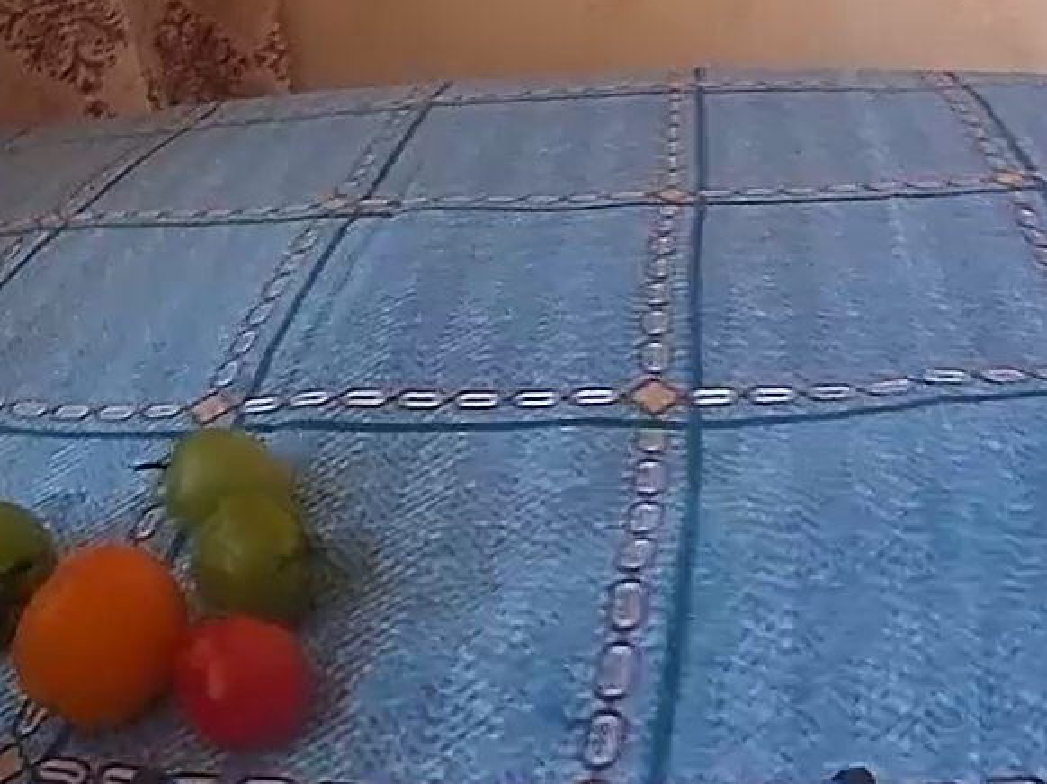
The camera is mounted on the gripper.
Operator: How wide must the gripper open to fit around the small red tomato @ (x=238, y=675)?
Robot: The small red tomato @ (x=238, y=675) has a width of 2.8 cm.
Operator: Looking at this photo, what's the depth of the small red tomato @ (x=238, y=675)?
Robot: The z-distance from the camera to the small red tomato @ (x=238, y=675) is 21.1 cm.
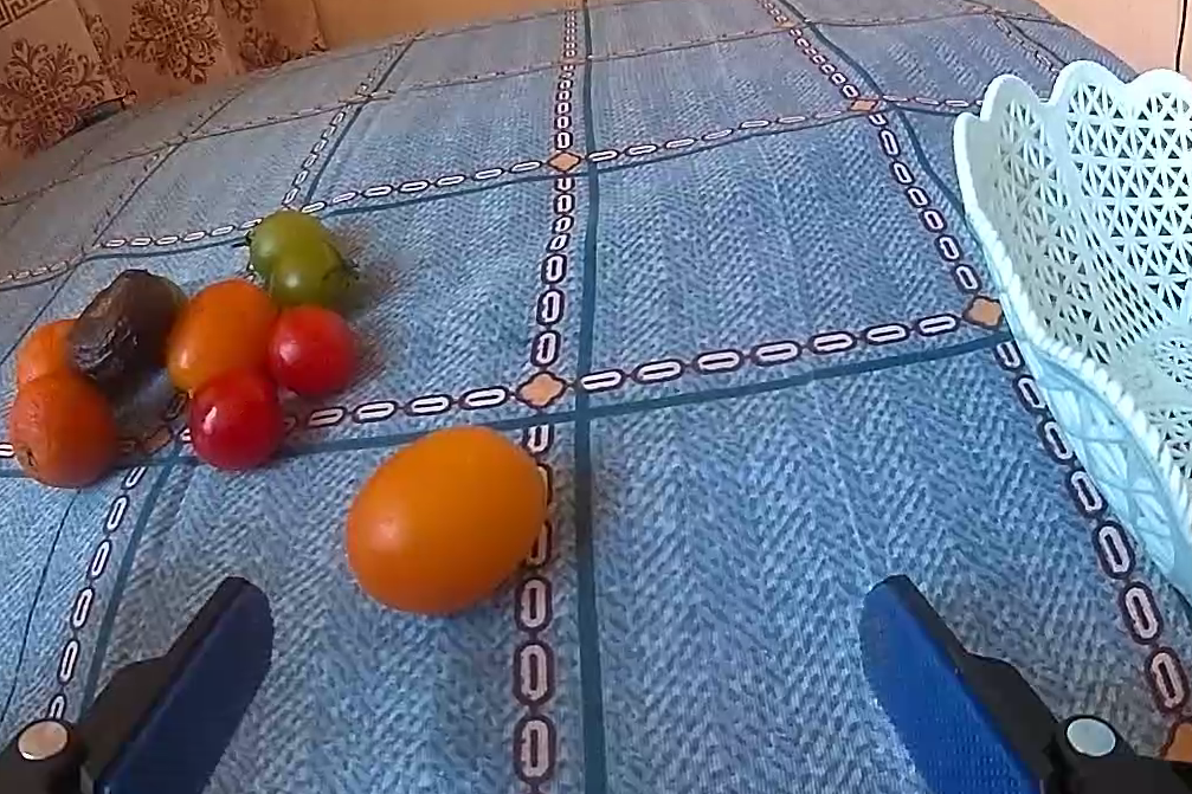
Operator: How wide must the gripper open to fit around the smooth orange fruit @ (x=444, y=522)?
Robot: The smooth orange fruit @ (x=444, y=522) has a width of 4.5 cm.
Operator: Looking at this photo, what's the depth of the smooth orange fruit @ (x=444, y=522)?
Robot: The z-distance from the camera to the smooth orange fruit @ (x=444, y=522) is 14.2 cm.
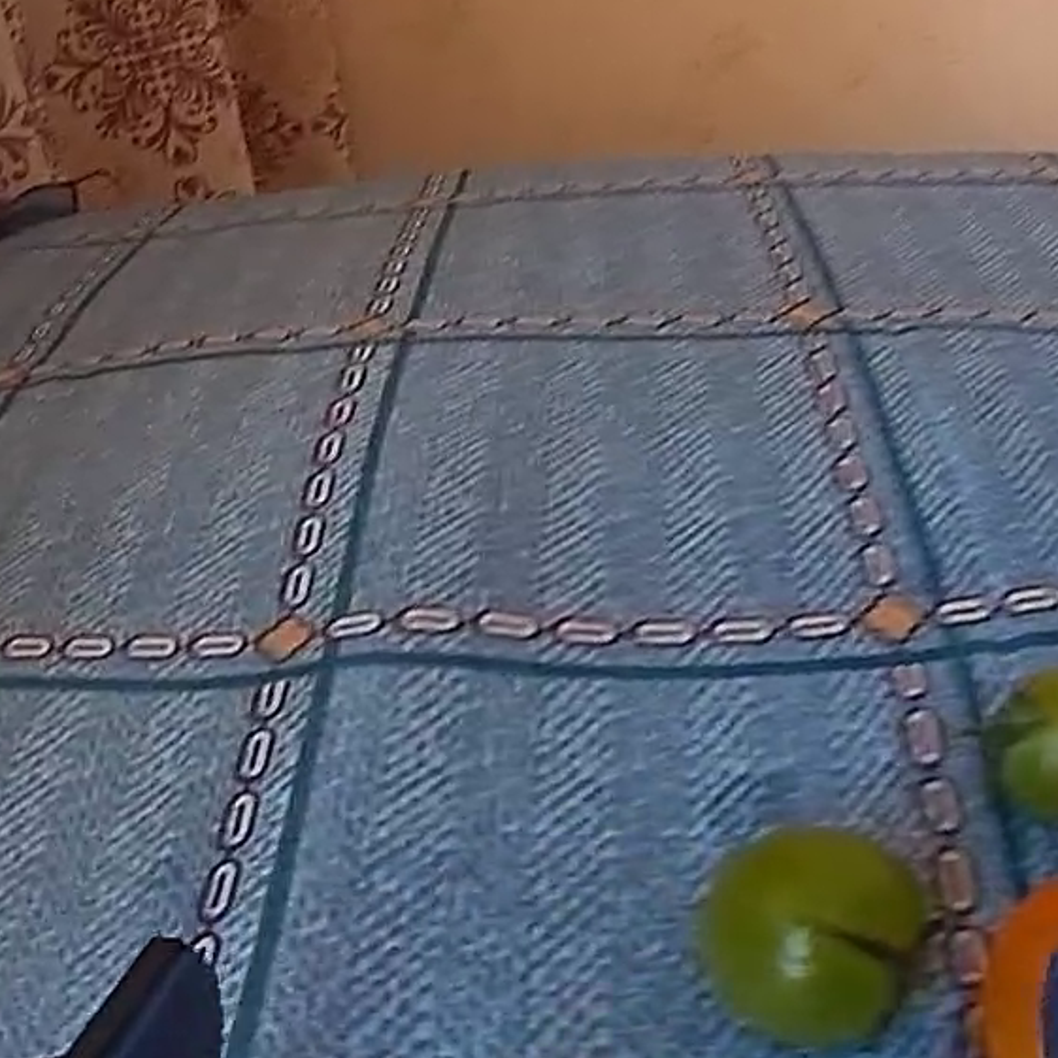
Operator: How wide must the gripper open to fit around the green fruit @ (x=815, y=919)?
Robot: The green fruit @ (x=815, y=919) has a width of 3.2 cm.
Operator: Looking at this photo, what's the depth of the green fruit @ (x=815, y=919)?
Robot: The z-distance from the camera to the green fruit @ (x=815, y=919) is 15.8 cm.
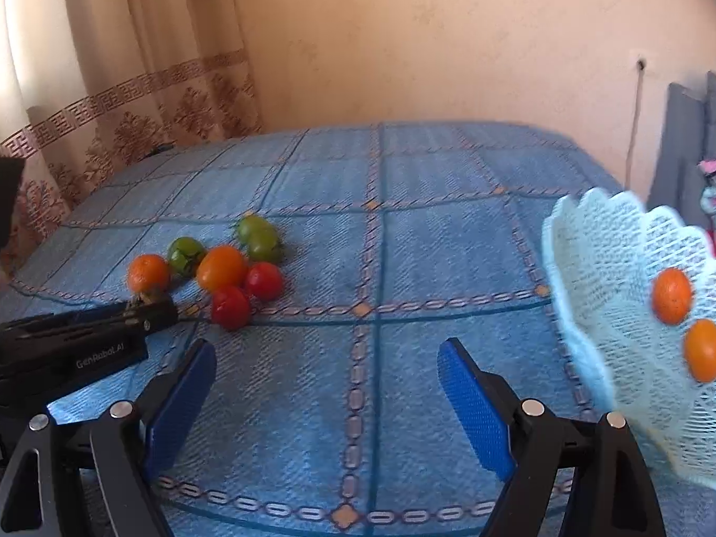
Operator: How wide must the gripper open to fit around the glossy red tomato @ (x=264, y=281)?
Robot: The glossy red tomato @ (x=264, y=281) has a width of 2.7 cm.
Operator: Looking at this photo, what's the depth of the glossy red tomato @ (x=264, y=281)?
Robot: The z-distance from the camera to the glossy red tomato @ (x=264, y=281) is 22.0 cm.
